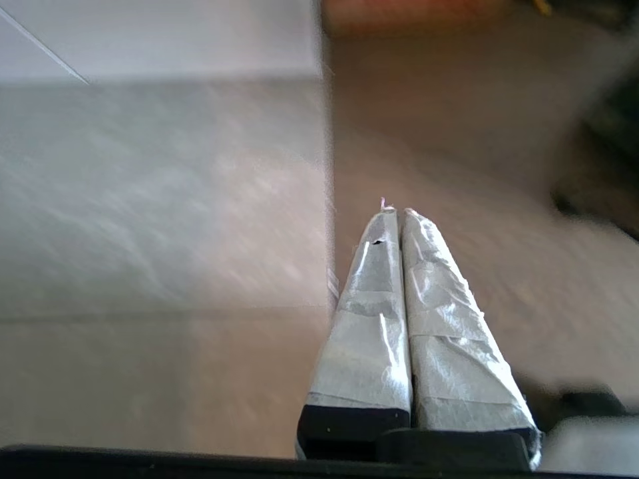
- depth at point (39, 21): 550 millimeters
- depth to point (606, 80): 727 millimeters
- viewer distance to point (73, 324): 717 millimeters
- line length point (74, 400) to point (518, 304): 710 millimeters
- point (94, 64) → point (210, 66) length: 159 millimeters
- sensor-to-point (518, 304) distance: 674 millimeters
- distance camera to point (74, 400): 698 millimeters
